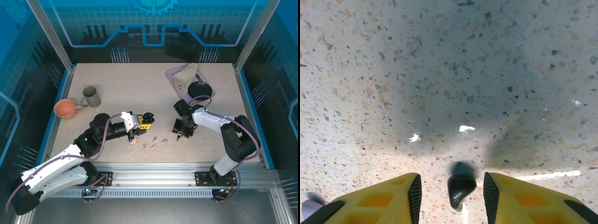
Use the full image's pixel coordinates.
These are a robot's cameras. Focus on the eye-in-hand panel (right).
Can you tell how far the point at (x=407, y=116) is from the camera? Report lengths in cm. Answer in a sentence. The distance between the lens and the point at (x=407, y=116) is 9 cm.
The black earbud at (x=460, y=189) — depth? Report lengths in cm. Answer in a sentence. The estimated depth of the black earbud at (x=460, y=189) from the camera is 10 cm.
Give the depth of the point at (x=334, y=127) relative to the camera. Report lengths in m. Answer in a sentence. Looking through the camera, the point at (x=334, y=127) is about 0.11 m away.
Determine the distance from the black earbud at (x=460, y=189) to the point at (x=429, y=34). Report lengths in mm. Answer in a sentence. The real-world distance between the black earbud at (x=460, y=189) and the point at (x=429, y=34) is approximately 78 mm.
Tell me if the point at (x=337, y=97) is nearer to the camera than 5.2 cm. no
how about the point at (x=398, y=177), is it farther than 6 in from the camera no
